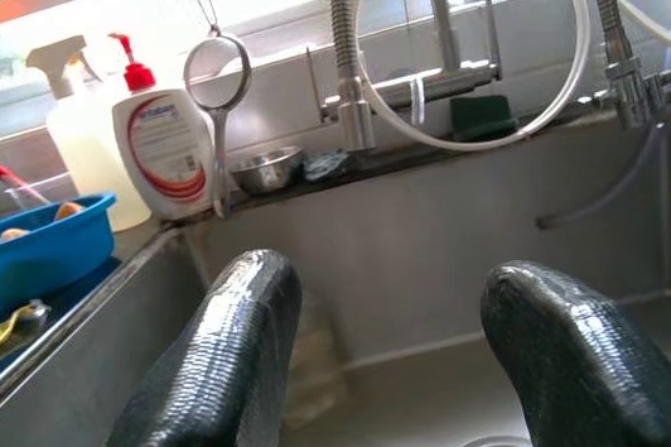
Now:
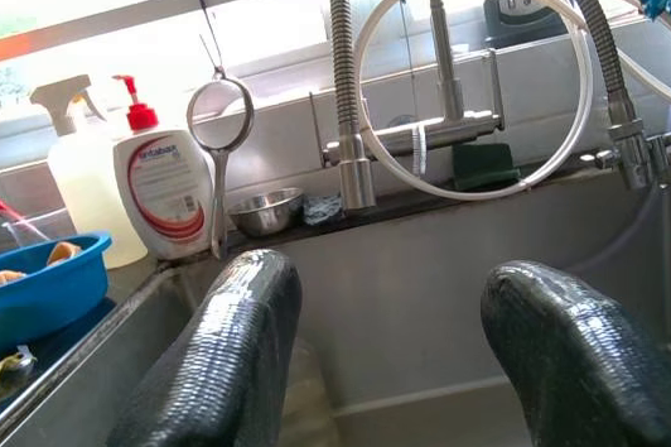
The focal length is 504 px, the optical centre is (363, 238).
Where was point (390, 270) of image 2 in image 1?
[391, 224]
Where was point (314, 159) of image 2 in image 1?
[313, 116]
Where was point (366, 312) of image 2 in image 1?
[369, 267]
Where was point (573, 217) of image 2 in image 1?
[571, 166]
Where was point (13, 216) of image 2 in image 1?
[15, 181]
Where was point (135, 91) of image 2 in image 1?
[131, 51]
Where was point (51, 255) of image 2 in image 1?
[56, 215]
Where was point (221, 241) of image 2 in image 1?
[223, 200]
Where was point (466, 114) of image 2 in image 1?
[463, 64]
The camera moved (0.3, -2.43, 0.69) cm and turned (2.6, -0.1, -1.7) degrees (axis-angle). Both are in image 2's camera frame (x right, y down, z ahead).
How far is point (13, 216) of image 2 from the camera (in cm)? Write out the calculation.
Same point in image 1: (15, 181)
Lens distortion: small
With the camera's turn undone = (15, 181) rotated by (-2.6, 0.1, 1.7) degrees = (19, 194)
Disparity in y = 194 - 216 = -22 px
Pixels from centre = 194 - 238 = -44 px
Depth = (focal length * move down - pixels from centre * move ahead) / disparity = (504 * (-2.43) - (-44) * 0.69) / (-22) = (-1224.72 - (-30.36)) / (-22) = -1194.36 / (-22) = 54.3 cm
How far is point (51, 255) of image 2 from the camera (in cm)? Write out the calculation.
Same point in image 1: (56, 215)
Lens distortion: small
With the camera's turn undone = (56, 215) rotated by (-2.6, 0.1, 1.7) degrees = (58, 229)
Disparity in y = 229 - 255 = -26 px
Pixels from centre = 229 - 238 = -9 px
Depth = (focal length * move down - pixels from centre * move ahead) / disparity = (504 * (-2.43) - (-9) * 0.69) / (-26) = (-1224.72 - (-6.21)) / (-26) = -1218.51 / (-26) = 46.9 cm
